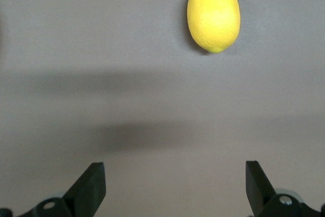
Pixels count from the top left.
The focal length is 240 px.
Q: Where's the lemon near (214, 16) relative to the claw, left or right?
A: right
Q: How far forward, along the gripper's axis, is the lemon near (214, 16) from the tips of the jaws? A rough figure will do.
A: 9 cm
